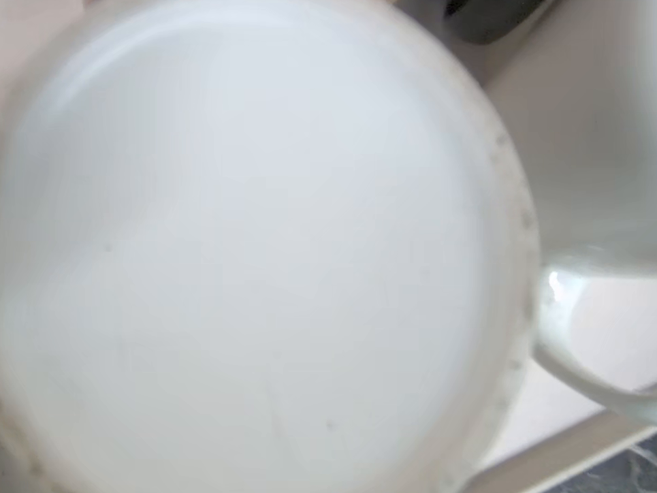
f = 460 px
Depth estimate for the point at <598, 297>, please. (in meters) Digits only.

0.203

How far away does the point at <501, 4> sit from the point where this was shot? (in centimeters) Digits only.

14.9

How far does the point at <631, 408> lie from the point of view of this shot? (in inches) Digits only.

5.0

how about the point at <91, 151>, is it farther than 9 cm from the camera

No.

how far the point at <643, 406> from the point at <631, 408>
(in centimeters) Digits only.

0.3

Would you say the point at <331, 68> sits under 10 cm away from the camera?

Yes.

